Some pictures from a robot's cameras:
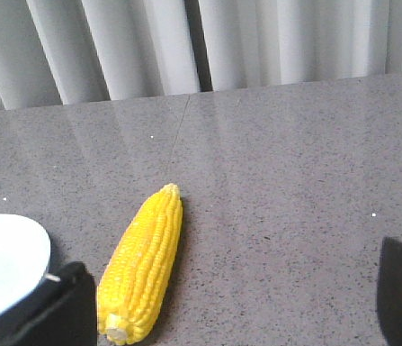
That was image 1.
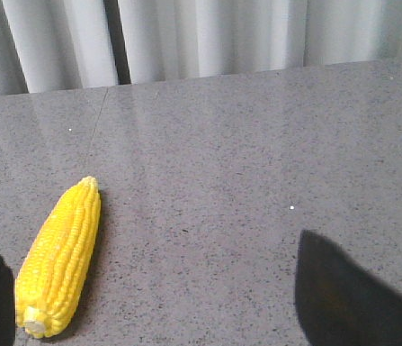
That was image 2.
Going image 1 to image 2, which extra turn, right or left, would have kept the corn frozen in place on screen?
Left
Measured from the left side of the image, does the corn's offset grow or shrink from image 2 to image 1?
Grow
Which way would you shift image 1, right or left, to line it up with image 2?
Left
